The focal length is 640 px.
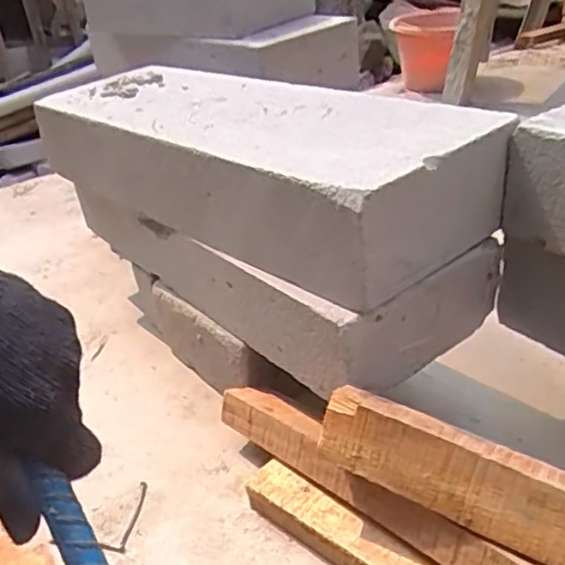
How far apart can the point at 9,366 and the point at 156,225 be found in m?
0.484

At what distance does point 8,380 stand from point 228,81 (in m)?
0.636

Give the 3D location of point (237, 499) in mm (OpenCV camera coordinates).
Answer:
(-44, 216, 617)

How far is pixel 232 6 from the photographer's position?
109.5 cm

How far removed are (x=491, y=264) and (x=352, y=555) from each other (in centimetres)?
29.6

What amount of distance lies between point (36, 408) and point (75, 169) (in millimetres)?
652

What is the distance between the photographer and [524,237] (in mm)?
593

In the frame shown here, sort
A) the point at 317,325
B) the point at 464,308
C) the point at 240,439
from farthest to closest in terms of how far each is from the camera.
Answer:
1. the point at 240,439
2. the point at 464,308
3. the point at 317,325

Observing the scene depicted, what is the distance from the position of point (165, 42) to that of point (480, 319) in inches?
36.76

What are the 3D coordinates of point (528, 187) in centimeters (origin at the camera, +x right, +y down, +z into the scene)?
(21.2, -8.1, 58.0)

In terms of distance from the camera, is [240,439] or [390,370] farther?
[240,439]

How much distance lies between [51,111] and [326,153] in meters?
0.453

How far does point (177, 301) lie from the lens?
2.562ft

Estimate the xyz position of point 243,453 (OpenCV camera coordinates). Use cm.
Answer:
(-4.2, 18.4, 66.9)

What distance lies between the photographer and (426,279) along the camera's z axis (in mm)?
559

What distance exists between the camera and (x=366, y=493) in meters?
0.529

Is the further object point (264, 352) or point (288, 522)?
point (264, 352)

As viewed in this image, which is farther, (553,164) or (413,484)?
(553,164)

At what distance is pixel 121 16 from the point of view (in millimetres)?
1406

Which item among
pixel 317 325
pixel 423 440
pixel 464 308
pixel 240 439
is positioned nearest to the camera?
pixel 423 440

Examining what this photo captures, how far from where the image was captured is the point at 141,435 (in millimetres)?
712

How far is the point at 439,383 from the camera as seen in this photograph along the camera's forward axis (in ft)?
2.497

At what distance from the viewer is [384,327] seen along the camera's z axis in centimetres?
53.7
